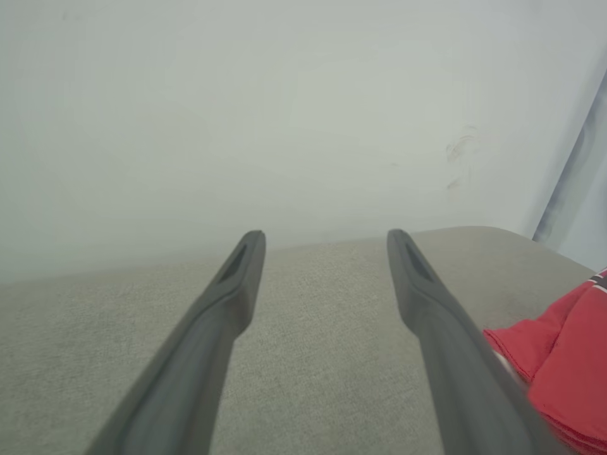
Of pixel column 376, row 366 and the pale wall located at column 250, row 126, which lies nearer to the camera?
pixel column 376, row 366
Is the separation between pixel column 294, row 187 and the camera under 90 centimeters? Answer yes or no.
yes
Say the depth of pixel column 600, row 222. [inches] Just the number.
32.1
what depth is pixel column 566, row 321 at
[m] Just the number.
0.248
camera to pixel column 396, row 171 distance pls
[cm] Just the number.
66.1
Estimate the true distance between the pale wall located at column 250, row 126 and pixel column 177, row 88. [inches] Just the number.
4.5
